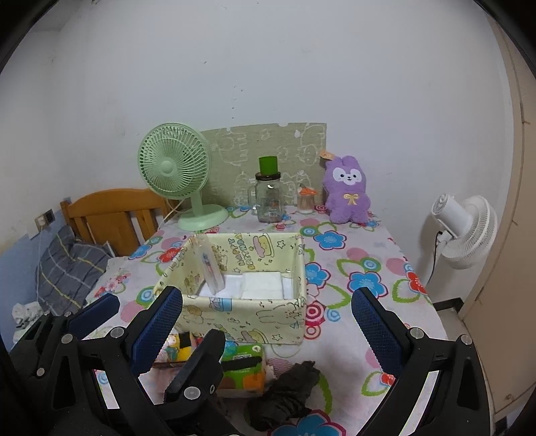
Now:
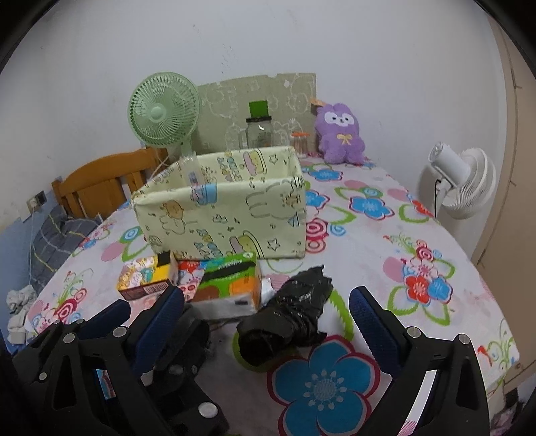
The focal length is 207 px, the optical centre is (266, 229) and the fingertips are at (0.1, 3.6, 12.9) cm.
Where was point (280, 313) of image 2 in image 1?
[278, 406]
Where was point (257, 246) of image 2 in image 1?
[264, 337]
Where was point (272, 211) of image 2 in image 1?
[277, 320]
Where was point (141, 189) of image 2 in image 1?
[161, 278]
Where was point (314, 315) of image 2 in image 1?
[302, 399]
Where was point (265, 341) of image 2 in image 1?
[267, 422]
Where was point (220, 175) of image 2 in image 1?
[231, 255]
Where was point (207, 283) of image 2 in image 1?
[225, 373]
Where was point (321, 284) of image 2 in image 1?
[311, 378]
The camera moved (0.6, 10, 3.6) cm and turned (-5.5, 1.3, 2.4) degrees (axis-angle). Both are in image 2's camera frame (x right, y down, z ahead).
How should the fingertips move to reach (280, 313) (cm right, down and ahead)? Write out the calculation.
Same point in image 1: (278, 406)
Lens distortion: too large to triangulate
Depth by eye ≈ 12.7 cm
Right of the camera ≈ 0.9 cm
Down from the camera ≈ 5.4 cm
From the fingertips = (right, down, depth) - fingertips = (0.9, 5.4, 12.7) - (0.1, 3.6, 12.9) = (0.8, 1.8, -0.2) cm
Would closing now pinch that exact spot? maybe
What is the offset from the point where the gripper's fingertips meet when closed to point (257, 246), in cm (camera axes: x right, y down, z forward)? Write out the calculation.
Same point in image 1: (264, 337)
Lens distortion: too large to triangulate
Depth by eye ≈ 22.5 cm
Right of the camera = (x - centre x) · depth / focal length = (257 - 266) · 22.5 / 207 = -1.0 cm
Down from the camera = (y - centre y) · depth / focal length = (246 - 229) · 22.5 / 207 = 1.8 cm
From the fingertips = (right, down, depth) - fingertips = (-1.0, 1.8, 22.5) - (0.1, 3.6, 12.9) = (-1.1, -1.8, 9.6) cm
Would closing now pinch that exact spot? no
